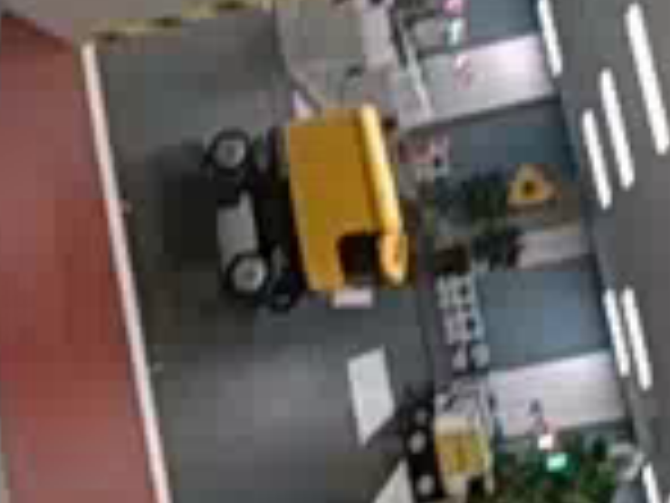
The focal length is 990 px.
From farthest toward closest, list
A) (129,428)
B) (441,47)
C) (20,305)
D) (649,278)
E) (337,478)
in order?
1. (441,47)
2. (649,278)
3. (337,478)
4. (129,428)
5. (20,305)

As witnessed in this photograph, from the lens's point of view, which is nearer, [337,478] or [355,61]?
[337,478]

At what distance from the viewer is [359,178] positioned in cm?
398.9

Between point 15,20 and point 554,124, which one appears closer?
point 15,20

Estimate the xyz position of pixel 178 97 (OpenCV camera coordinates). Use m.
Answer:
(-0.649, -0.635, 4.021)

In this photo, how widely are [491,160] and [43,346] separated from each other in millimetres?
12809

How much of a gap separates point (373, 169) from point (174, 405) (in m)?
1.33

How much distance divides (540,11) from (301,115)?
28.644 ft

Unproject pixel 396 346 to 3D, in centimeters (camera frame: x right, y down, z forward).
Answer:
(55.2, 88.2, 922.5)

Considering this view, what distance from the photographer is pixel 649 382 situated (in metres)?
11.81

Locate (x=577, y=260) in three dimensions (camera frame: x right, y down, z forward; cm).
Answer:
(352.8, 12.9, 1463.5)

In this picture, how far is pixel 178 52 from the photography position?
4.15 meters

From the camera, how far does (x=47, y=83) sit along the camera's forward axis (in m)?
2.70

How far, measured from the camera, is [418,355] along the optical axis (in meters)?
10.75

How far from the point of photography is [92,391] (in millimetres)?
2595

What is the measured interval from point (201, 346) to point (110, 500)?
3.629ft

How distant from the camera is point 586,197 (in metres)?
14.29

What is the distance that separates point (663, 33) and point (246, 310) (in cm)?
469.7

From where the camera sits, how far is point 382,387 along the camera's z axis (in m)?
7.84

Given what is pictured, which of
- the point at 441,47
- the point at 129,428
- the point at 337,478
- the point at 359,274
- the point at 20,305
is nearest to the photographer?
the point at 20,305

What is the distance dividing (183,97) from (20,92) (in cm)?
159.3

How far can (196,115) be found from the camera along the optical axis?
423.0cm

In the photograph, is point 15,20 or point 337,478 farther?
point 337,478
